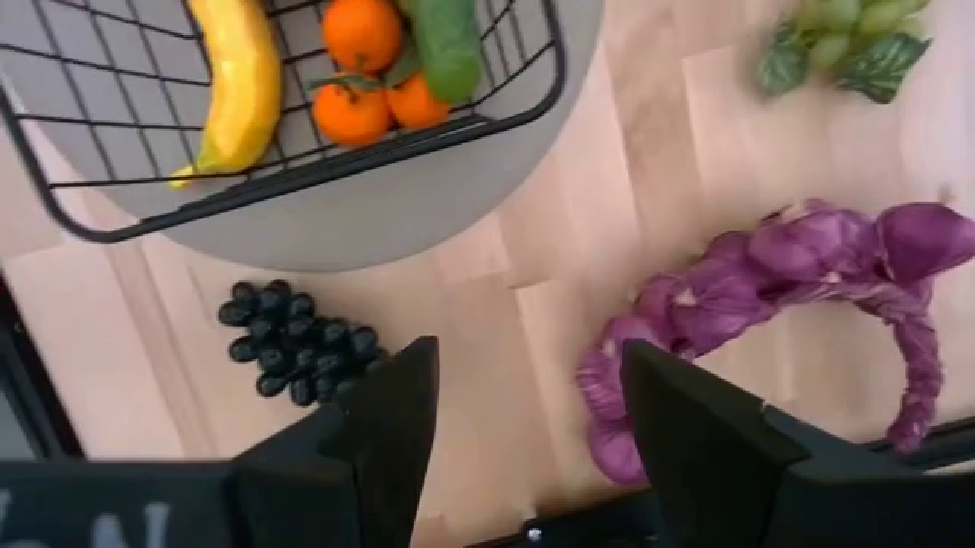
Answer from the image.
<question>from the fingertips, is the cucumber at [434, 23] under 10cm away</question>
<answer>no</answer>
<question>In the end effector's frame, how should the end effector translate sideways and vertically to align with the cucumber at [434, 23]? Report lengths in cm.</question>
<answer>left: 3.7, up: 8.6</answer>
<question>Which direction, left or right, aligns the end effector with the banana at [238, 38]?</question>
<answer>left</answer>
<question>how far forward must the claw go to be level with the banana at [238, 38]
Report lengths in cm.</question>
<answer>20.4</answer>
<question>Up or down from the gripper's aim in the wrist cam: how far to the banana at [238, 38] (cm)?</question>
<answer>up: 8.2</answer>
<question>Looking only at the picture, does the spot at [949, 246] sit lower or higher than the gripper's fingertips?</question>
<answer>higher</answer>
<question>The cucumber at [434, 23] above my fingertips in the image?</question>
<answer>yes</answer>
